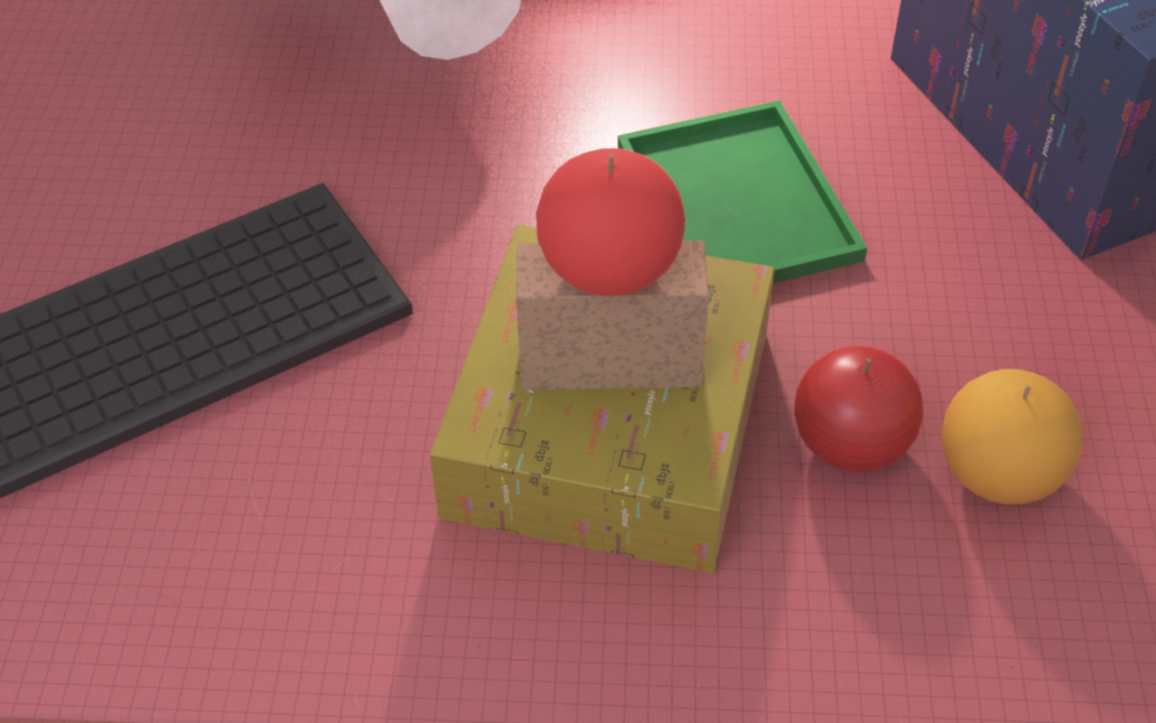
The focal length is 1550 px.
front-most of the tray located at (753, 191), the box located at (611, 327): the box
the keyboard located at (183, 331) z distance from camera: 96.1 cm
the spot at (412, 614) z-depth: 85.0 cm
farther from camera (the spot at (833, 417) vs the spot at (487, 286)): the spot at (487, 286)
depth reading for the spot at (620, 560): 87.0 cm
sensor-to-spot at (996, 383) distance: 86.2 cm
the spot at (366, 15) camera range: 118.6 cm
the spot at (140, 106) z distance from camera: 112.2 cm
